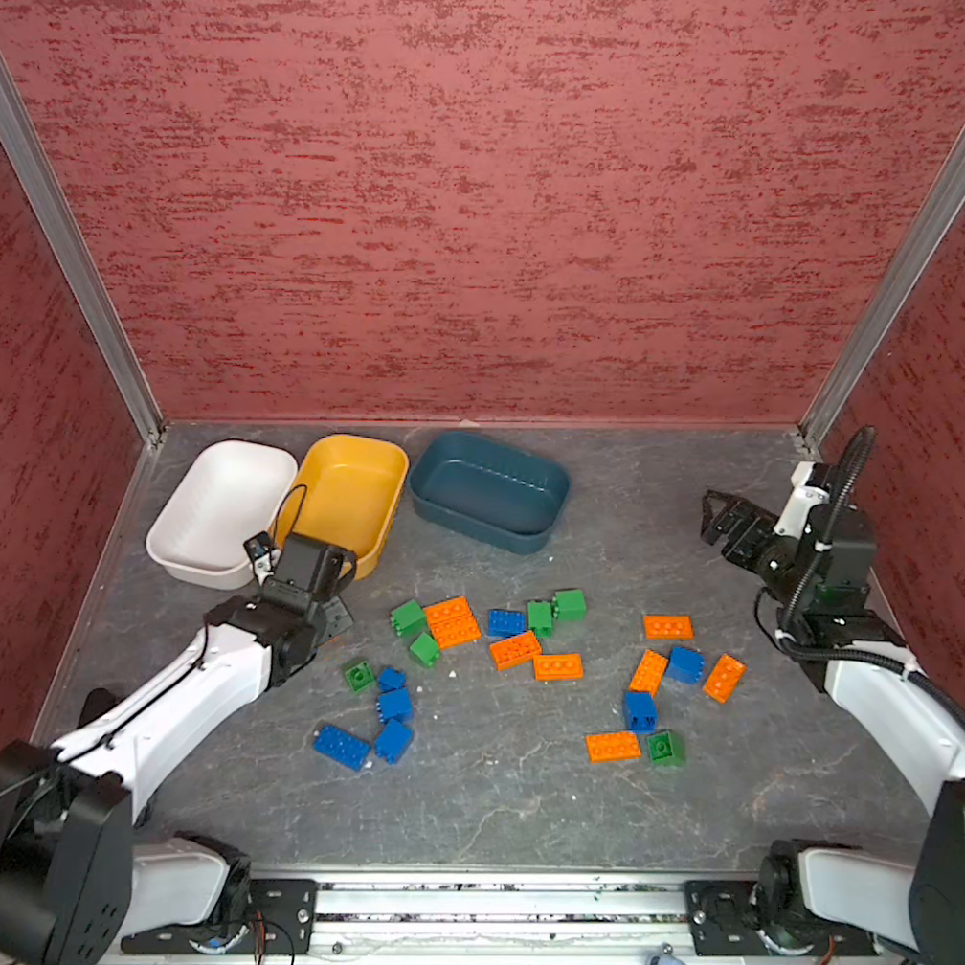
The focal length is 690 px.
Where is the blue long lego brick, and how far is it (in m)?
(335, 744), 0.866 m
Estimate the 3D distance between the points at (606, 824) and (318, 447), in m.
0.68
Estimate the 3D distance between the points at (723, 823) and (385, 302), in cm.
84.3
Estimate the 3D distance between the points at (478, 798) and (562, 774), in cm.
11.0
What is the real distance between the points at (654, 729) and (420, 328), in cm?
67.8
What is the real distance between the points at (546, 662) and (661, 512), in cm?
34.3
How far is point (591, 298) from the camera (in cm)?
105.6
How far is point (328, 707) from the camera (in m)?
0.92
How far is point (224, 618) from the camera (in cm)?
61.5
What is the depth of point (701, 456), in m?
1.21
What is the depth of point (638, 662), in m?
0.94
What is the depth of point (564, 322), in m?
1.09
